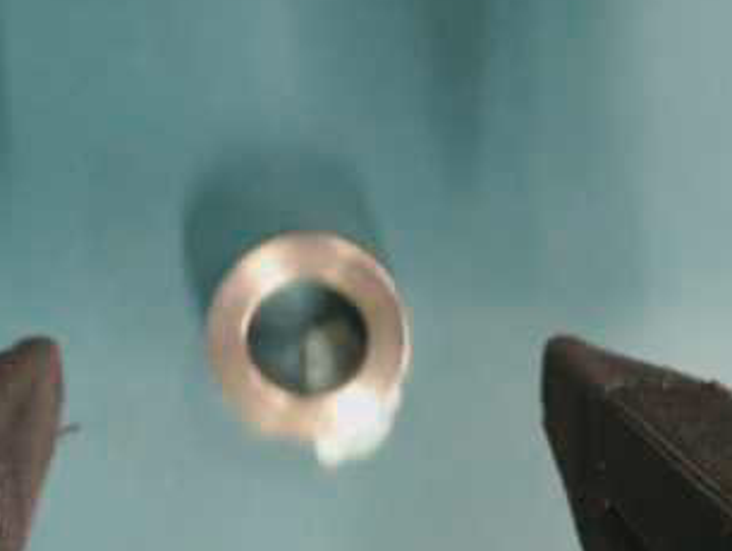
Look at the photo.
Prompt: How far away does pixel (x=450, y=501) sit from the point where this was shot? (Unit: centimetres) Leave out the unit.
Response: 19.4

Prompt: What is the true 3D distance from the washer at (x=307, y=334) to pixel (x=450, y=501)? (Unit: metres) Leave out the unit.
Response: 0.029

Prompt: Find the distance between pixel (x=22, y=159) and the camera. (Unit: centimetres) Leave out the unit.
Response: 18.7

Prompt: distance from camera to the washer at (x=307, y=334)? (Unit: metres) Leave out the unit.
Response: 0.188

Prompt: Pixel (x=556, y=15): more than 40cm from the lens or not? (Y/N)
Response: N

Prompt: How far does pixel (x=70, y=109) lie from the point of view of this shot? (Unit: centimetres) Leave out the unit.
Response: 18.7

